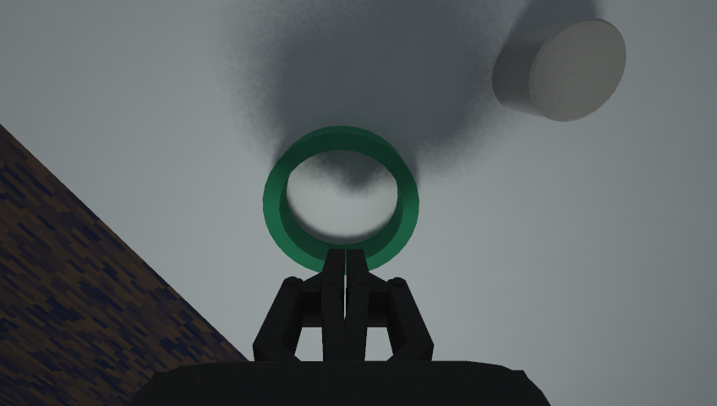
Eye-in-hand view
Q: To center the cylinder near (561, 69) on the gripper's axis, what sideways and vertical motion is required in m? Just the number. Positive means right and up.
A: [+0.101, +0.091]
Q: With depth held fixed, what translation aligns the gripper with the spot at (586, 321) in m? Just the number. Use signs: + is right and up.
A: [+0.202, -0.104]
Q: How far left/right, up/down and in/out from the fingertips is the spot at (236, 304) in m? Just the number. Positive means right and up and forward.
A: [-0.089, -0.080, +0.067]
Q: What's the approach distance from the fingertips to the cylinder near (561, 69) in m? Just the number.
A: 0.019
